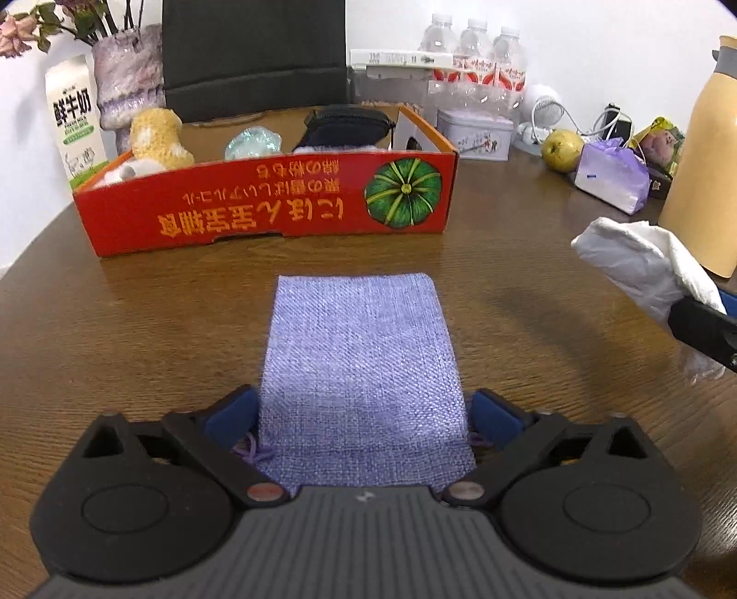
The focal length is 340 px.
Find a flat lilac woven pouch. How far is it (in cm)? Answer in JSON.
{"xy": [359, 350], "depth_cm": 17.6}
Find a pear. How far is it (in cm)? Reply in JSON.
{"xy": [562, 148], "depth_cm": 40.5}
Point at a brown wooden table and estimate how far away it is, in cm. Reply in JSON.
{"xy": [138, 332], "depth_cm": 18.8}
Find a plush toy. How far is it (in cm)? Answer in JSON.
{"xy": [157, 138], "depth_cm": 27.3}
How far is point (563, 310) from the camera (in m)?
0.210
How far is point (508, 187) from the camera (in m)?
0.369
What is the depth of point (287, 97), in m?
0.382
